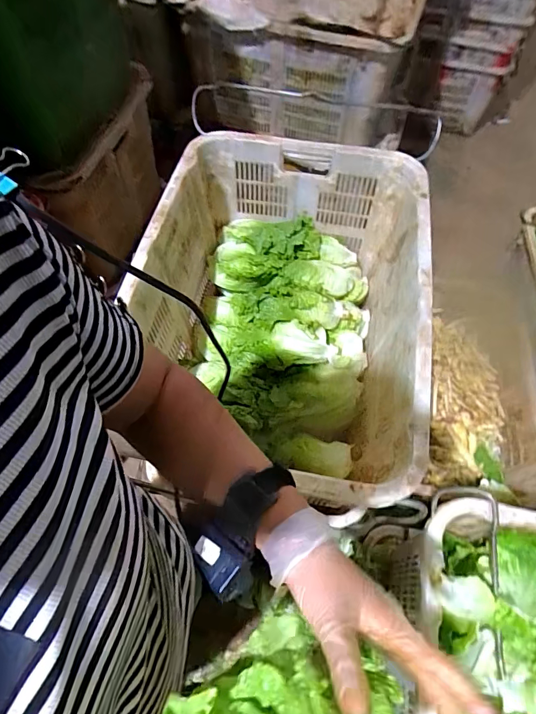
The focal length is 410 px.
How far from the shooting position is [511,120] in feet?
7.537

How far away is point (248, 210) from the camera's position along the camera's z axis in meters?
0.973

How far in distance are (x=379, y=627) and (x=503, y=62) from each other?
2.523 m

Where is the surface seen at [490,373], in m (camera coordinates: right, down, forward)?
(0.689, 0.051, 1.261)

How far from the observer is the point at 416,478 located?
1.649 feet

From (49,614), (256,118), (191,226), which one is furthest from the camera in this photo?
(256,118)

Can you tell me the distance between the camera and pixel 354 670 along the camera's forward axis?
23.3 centimetres

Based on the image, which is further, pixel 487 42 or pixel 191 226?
pixel 487 42

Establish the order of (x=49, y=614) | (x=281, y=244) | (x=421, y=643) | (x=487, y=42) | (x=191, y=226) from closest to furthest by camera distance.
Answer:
(x=49, y=614), (x=421, y=643), (x=191, y=226), (x=281, y=244), (x=487, y=42)

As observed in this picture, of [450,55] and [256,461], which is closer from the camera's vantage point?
[256,461]

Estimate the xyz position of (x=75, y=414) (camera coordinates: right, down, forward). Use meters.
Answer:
(-0.113, 0.034, 0.239)

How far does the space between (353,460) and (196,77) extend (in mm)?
1133

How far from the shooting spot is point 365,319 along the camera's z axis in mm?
991

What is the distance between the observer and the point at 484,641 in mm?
577

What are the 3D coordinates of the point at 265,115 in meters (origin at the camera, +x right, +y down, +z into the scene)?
(-0.007, -0.749, 1.262)

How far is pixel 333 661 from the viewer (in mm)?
240

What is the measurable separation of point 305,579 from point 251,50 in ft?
4.311

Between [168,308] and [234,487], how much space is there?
0.541 metres

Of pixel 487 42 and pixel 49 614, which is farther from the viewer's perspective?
pixel 487 42

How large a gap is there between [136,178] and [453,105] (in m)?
1.865

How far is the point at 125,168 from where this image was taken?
0.912m

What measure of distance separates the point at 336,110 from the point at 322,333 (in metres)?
0.791

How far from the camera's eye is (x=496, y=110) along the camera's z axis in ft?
7.101
